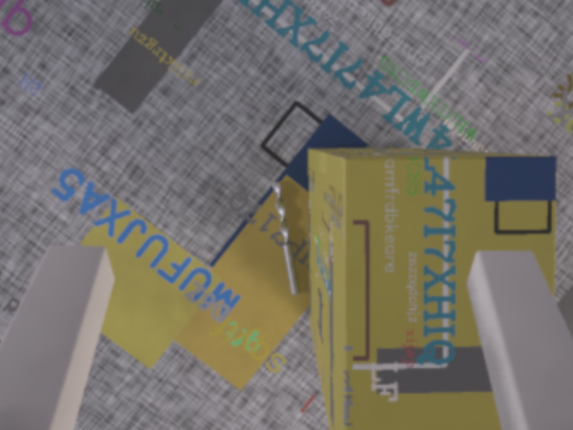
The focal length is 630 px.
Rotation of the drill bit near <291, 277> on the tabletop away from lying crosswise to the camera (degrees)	80
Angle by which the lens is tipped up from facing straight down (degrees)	7
